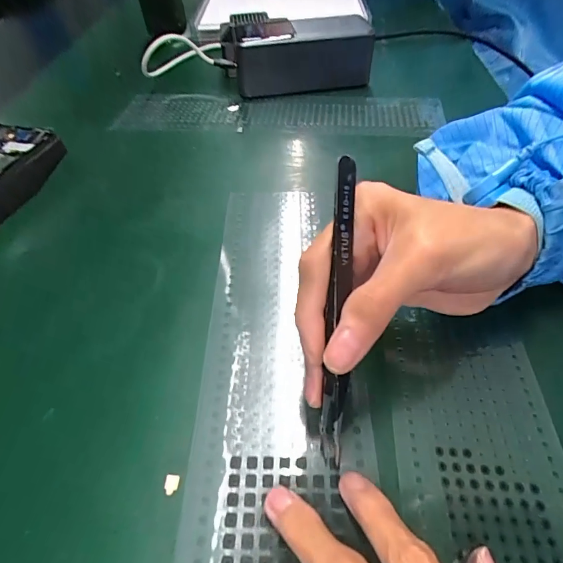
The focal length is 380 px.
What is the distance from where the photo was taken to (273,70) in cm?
36.7

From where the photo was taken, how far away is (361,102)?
14.38 inches

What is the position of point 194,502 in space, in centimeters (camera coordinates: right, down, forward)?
(-3.5, 9.0, 15.7)

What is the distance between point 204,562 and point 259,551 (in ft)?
0.07

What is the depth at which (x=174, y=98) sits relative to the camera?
14.66 inches

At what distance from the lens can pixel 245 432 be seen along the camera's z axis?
17.5 centimetres

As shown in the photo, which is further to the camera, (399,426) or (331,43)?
(331,43)

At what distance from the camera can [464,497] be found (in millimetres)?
155

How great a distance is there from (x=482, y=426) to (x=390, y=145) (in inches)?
9.20

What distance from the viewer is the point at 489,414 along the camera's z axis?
0.638 ft

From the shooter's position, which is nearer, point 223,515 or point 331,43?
point 223,515

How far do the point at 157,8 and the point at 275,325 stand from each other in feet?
1.48

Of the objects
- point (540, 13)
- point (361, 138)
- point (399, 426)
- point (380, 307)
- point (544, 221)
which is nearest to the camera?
point (380, 307)

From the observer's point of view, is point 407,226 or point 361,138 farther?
point 361,138

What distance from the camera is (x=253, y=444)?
6.75 inches

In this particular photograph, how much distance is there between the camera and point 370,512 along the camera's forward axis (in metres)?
0.14

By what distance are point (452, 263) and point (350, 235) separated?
3.9 centimetres

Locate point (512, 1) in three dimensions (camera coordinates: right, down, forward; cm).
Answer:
(37.3, -45.1, 61.9)

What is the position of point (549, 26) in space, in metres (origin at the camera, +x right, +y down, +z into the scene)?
(0.464, -0.441, 0.666)

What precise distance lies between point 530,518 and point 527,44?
0.79 m

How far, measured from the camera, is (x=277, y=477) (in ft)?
0.53

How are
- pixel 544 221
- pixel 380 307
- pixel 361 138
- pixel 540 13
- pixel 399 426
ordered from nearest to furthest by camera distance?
pixel 380 307 < pixel 544 221 < pixel 399 426 < pixel 361 138 < pixel 540 13

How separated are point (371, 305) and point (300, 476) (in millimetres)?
81
